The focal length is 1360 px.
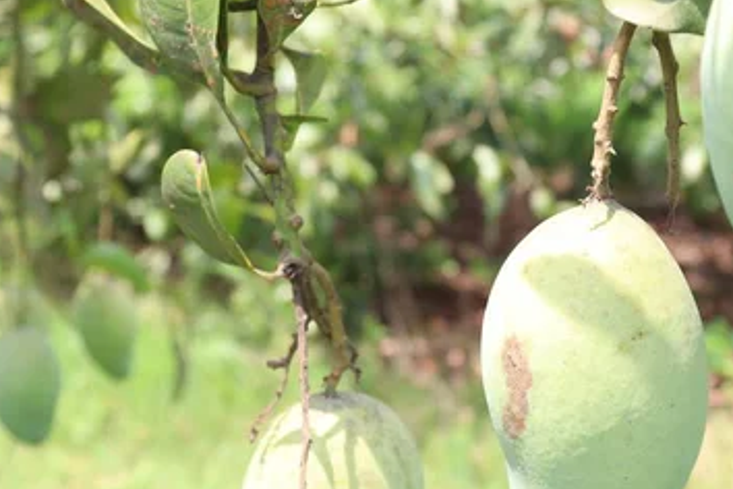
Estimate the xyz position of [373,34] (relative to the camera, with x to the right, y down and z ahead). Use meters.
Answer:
(0.01, -0.39, 2.58)

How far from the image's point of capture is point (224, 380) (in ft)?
10.3

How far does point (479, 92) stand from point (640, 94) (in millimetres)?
1523

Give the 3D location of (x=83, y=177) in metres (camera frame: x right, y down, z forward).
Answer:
(-0.26, -0.06, 1.27)

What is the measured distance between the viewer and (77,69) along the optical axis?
1207mm

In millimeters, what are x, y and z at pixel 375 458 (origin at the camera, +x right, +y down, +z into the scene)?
(4, 91, 580)

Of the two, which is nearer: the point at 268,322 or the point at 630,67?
the point at 630,67

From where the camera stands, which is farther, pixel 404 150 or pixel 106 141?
pixel 404 150

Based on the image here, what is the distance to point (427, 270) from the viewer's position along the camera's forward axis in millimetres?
3629

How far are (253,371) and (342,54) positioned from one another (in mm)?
873

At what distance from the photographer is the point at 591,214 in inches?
18.6

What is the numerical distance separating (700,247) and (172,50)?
3.78m

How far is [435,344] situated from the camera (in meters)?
3.48

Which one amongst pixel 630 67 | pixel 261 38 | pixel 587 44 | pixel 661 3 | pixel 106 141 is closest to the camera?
pixel 661 3

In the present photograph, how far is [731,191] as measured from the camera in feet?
1.23

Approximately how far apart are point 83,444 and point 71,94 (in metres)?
1.84

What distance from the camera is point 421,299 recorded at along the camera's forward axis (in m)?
3.75

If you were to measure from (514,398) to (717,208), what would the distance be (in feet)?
12.0

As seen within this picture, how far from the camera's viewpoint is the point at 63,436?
9.58 feet

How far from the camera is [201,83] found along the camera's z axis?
51 cm

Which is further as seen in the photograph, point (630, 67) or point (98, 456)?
point (98, 456)

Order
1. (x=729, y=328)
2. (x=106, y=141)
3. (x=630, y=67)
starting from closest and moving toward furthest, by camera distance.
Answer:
(x=630, y=67), (x=106, y=141), (x=729, y=328)

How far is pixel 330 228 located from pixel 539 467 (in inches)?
107
